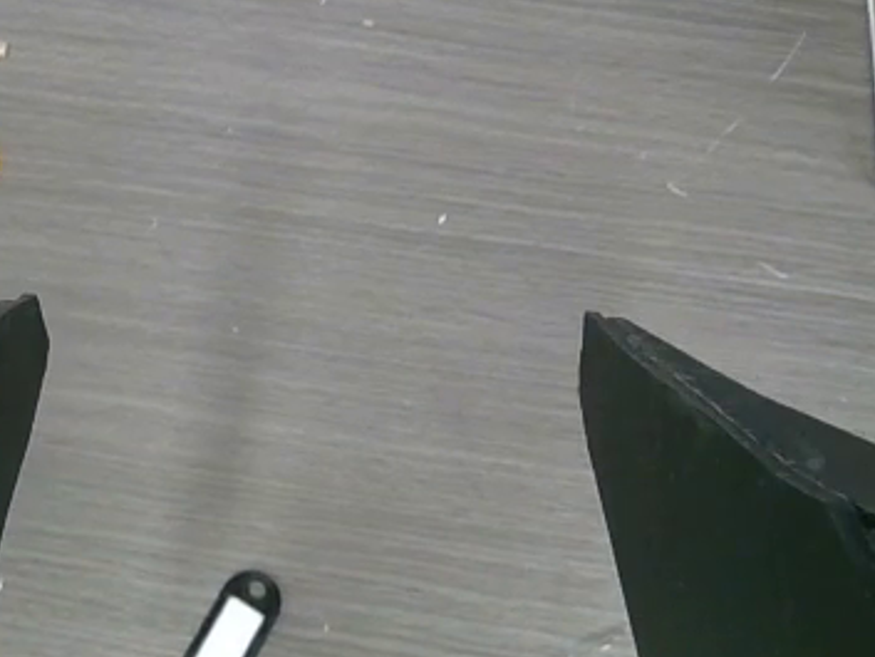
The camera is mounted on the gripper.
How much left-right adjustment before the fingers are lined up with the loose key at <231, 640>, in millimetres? Left 29 mm.
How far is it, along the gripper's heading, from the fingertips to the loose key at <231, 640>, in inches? 0.8 in.
